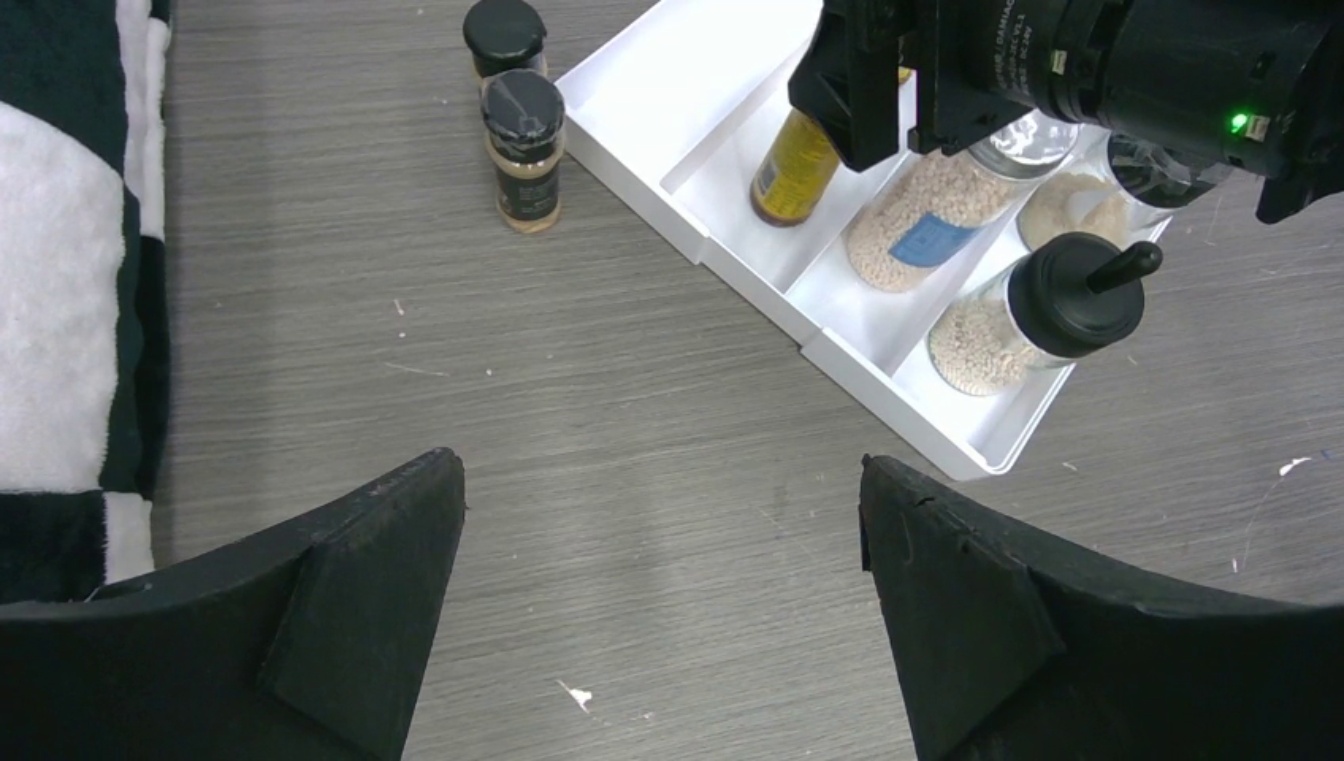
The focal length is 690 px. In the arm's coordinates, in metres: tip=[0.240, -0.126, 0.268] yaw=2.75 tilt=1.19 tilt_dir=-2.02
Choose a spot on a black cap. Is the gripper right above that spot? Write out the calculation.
Black cap: pixel (1075, 284)
Going straight down, the gripper lands at: (596, 550)
Gap right in the image: about 0.227 m
Gap up in the image: about 0.124 m
Image right, in the arm's axes = (cos(yaw), sin(yaw)) = (cos(2.75), sin(2.75)) = (-0.924, 0.382)
Image up, in the arm's axes = (-sin(yaw), cos(yaw)) = (-0.382, -0.924)
Move = gap right * image right + gap up * image up = 0.227 * (-0.924, 0.382) + 0.124 * (-0.382, -0.924) = (-0.257, -0.028) m
Goal = tip + move = (0.240, -0.126) + (-0.257, -0.028) = (-0.017, -0.154) m
Distance to move = sqrt((-0.257)^2 + (-0.028)^2) = 0.259 m
Lined up (within 0.02 m)? 0.259 >= 0.02, so no
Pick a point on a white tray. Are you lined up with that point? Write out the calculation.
White tray: pixel (679, 94)
Going straight down, the gripper lands at: (596, 550)
Gap right in the image: about 0.044 m
Gap up in the image: about 0.304 m
Image right, in the arm's axes = (cos(yaw), sin(yaw)) = (cos(2.75), sin(2.75)) = (-0.924, 0.382)
Image up, in the arm's axes = (-sin(yaw), cos(yaw)) = (-0.382, -0.924)
Move = gap right * image right + gap up * image up = 0.044 * (-0.924, 0.382) + 0.304 * (-0.382, -0.924) = (-0.157, -0.264) m
Goal = tip + move = (0.240, -0.126) + (-0.157, -0.264) = (0.083, -0.390) m
Distance to move = sqrt((-0.157)^2 + (-0.264)^2) = 0.307 m
Lined up (within 0.02 m)? 0.307 >= 0.02, so no
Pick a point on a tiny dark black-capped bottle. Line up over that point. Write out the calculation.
Tiny dark black-capped bottle: pixel (520, 95)
Going straight down, the gripper lands at: (596, 550)
Gap right in the image: about -0.051 m
Gap up in the image: about 0.208 m
Image right, in the arm's axes = (cos(yaw), sin(yaw)) = (cos(2.75), sin(2.75)) = (-0.924, 0.382)
Image up, in the arm's axes = (-sin(yaw), cos(yaw)) = (-0.382, -0.924)
Move = gap right * image right + gap up * image up = -0.051 * (-0.924, 0.382) + 0.208 * (-0.382, -0.924) = (-0.032, -0.212) m
Goal = tip + move = (0.240, -0.126) + (-0.032, -0.212) = (0.208, -0.338) m
Distance to move = sqrt((-0.032)^2 + (-0.212)^2) = 0.214 m
Lined up to begin with (within 0.02 m)? 0.214 >= 0.02, so no
